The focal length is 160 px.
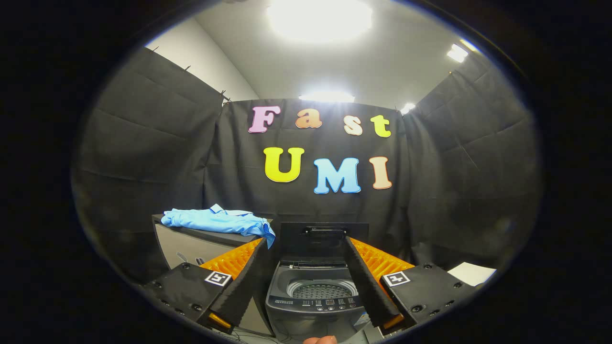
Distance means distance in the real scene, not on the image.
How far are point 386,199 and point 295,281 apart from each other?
97.5 cm

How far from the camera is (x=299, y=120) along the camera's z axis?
132.3 centimetres

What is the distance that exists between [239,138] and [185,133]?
18.85 inches

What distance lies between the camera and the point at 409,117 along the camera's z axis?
125.0 centimetres

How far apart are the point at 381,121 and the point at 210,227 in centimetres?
157.8

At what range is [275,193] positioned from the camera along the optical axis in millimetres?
1189

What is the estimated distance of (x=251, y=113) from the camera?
1.294m

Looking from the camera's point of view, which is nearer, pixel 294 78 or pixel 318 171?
pixel 318 171

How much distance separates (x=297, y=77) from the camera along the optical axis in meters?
2.134

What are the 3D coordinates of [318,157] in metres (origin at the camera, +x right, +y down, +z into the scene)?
(0.064, -0.196, 1.238)

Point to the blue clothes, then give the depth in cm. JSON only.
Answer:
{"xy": [217, 220], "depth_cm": 39.6}

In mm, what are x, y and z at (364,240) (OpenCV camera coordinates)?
(217, 288, 565)

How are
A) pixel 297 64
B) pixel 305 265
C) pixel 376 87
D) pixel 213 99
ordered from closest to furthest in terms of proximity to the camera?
pixel 305 265 → pixel 213 99 → pixel 297 64 → pixel 376 87

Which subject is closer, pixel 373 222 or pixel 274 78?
pixel 373 222

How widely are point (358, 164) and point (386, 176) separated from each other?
0.262 m

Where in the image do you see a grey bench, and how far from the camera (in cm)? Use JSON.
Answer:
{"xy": [191, 243], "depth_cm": 30.4}

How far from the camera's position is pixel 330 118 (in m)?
1.311

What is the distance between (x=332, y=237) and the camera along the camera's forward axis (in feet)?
1.851

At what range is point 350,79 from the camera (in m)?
2.061
